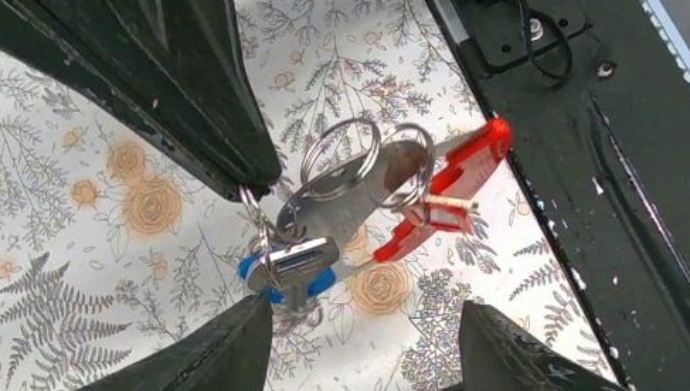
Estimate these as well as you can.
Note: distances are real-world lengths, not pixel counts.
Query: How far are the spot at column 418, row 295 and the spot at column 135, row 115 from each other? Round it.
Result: 11 in
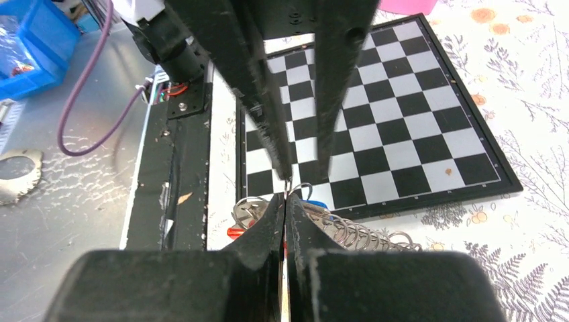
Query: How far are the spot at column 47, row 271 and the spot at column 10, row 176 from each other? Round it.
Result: 10 in
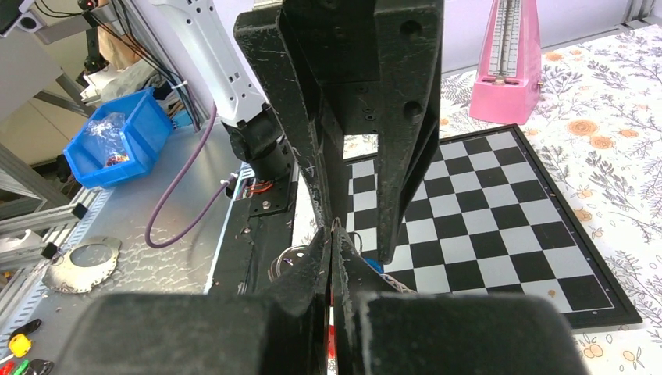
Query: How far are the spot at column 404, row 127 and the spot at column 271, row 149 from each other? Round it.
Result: 18 in
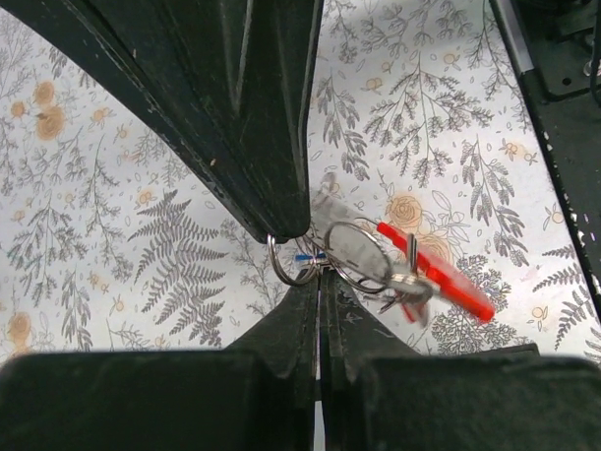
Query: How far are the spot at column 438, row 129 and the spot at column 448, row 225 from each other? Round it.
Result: 3 in
